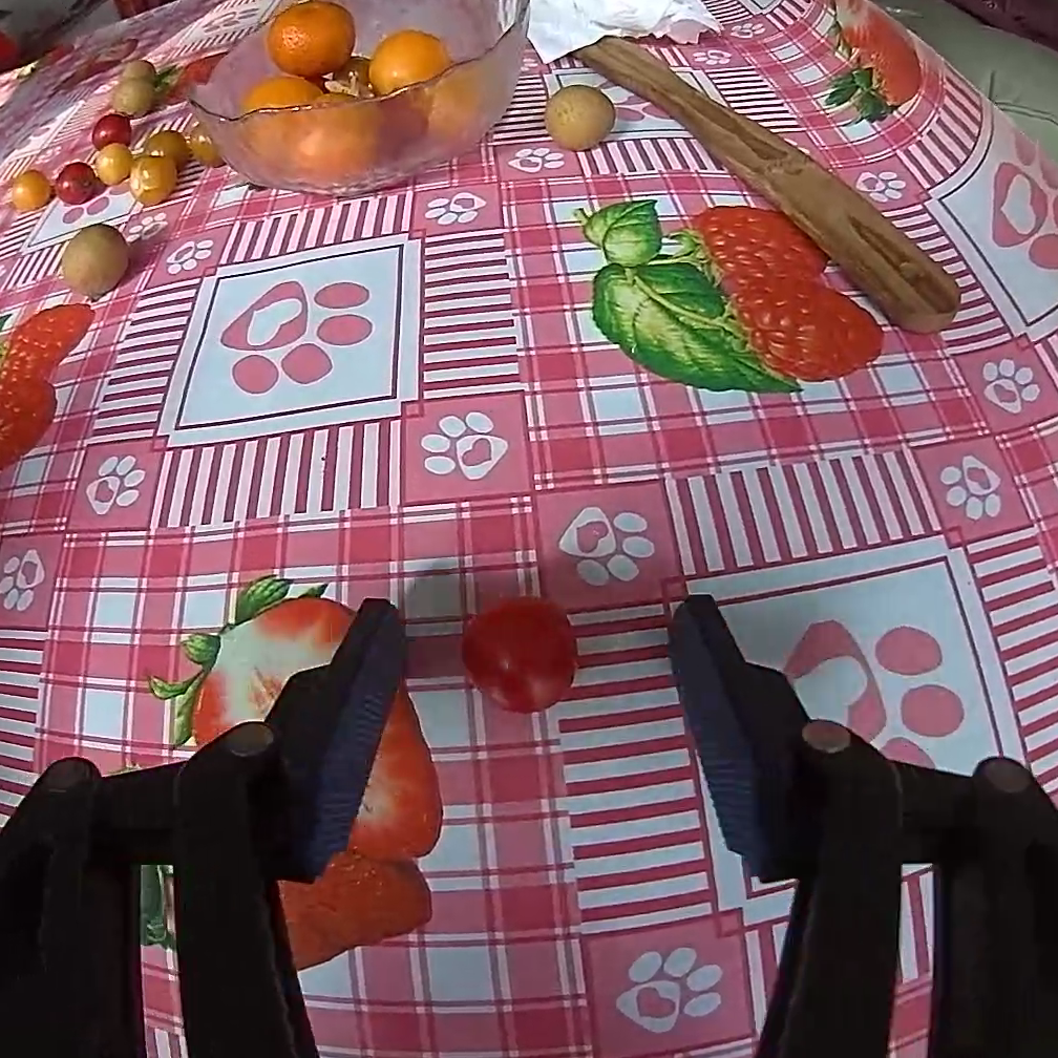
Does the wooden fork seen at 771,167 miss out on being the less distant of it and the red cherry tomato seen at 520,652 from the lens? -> yes
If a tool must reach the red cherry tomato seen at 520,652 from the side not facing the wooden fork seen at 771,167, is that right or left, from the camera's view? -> left
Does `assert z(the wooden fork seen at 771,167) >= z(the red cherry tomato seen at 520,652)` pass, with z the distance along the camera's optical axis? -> yes
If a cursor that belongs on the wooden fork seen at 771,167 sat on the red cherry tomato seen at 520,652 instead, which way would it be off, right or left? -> left
